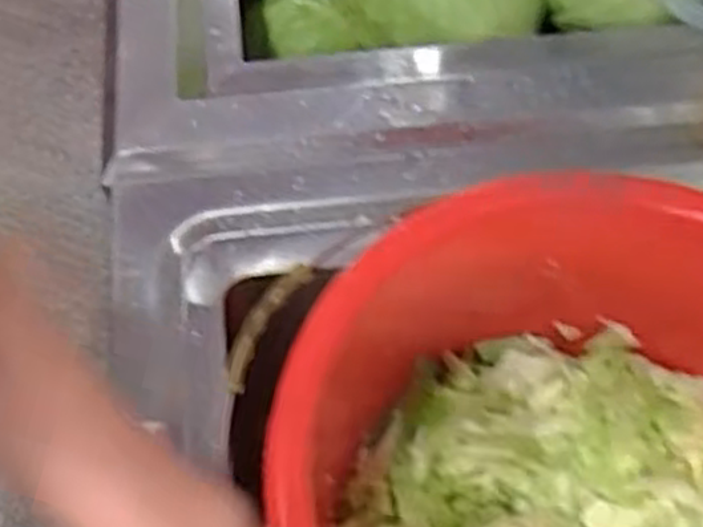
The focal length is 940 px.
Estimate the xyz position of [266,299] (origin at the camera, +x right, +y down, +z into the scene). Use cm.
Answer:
(-5.1, 2.1, 55.9)

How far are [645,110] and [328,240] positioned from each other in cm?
22.7

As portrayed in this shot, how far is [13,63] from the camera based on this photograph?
5.315 feet

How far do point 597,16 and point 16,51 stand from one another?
1227 mm

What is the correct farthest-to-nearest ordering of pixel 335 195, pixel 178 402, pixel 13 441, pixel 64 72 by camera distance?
1. pixel 64 72
2. pixel 335 195
3. pixel 178 402
4. pixel 13 441

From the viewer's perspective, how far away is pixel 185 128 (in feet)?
2.034

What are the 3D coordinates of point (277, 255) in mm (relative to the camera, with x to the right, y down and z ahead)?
(-46, -5, 577)

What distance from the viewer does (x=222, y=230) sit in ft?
1.929

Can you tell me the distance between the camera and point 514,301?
0.638 metres

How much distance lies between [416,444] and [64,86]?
3.816 feet

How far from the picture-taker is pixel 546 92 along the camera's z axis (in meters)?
0.632

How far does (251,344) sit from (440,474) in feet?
0.542

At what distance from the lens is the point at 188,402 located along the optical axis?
21.41 inches

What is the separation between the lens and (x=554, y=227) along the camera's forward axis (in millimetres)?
564

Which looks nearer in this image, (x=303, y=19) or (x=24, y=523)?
(x=303, y=19)

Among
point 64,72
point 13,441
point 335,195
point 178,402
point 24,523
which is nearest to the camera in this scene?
point 13,441

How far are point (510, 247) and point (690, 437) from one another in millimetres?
166

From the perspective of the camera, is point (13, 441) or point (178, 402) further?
point (178, 402)

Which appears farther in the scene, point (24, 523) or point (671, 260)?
point (24, 523)

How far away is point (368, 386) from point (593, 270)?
168 millimetres

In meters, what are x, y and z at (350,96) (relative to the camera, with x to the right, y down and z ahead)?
(-0.001, -0.113, 0.630)

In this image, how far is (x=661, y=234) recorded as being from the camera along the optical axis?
557 mm

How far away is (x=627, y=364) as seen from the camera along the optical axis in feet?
2.113
